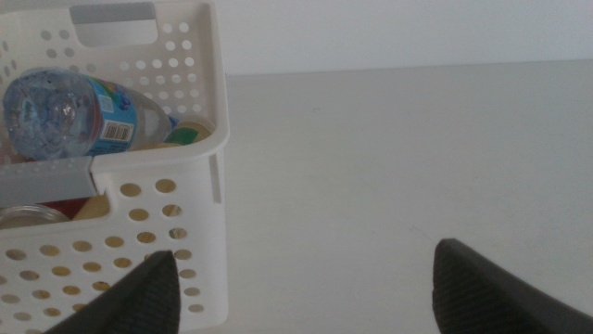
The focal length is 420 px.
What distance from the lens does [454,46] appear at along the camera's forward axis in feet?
2.021

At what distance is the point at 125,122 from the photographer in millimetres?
308

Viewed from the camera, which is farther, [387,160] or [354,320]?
[387,160]

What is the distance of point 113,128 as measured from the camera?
297mm

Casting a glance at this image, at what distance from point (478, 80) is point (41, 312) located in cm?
57.0

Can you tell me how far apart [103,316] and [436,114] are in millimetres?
479

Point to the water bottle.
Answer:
(65, 116)

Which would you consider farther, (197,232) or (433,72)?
(433,72)

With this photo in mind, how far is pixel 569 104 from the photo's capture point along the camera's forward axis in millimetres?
526

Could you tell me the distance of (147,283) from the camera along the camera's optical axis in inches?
3.73

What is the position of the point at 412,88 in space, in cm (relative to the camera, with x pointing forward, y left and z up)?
(57.2, -15.2, 11.0)

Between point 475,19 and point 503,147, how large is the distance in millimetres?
243

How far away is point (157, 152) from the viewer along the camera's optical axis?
17.6cm

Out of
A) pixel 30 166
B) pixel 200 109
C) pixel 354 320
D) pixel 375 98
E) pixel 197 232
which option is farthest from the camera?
pixel 375 98

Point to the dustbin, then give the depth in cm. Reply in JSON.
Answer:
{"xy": [176, 213], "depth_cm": 20.1}

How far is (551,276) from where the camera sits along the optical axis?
11.77 inches

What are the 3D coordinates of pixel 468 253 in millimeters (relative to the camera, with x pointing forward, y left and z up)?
(104, -41, -21)

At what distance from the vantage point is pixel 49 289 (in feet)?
0.701

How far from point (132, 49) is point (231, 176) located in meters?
0.150
